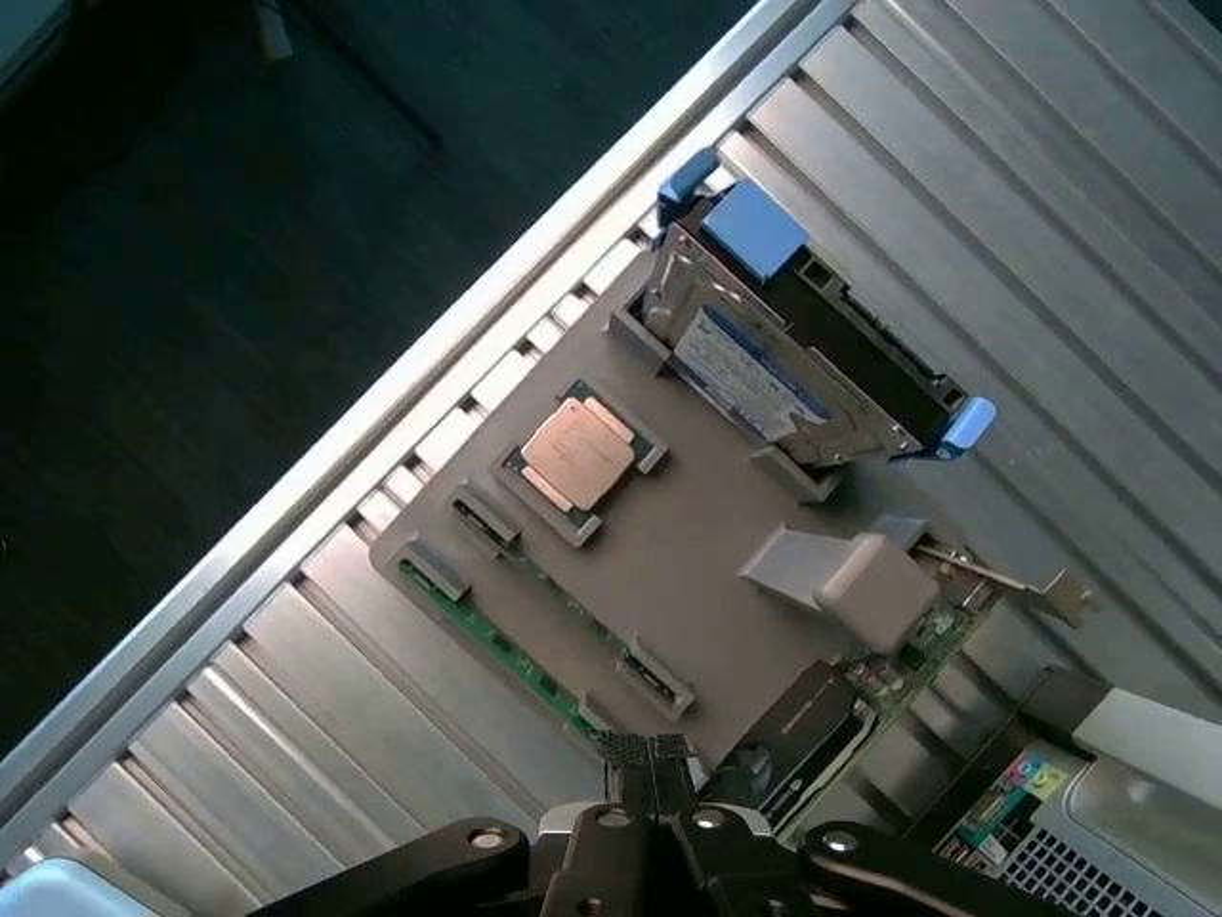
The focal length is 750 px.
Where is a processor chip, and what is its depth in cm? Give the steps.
Location: (579, 453)
Endpoints: (547, 418), (614, 484)
Size in pixels = √((614 − 547)² + (484 − 418)²) = 94 px
Actual size ≈ 4.4 cm
Depth = focal length × actual size / size in pixels = 750 × 4.4 / 94 = 35.1 cm
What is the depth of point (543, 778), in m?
0.366
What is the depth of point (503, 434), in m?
0.366
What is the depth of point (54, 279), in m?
1.205
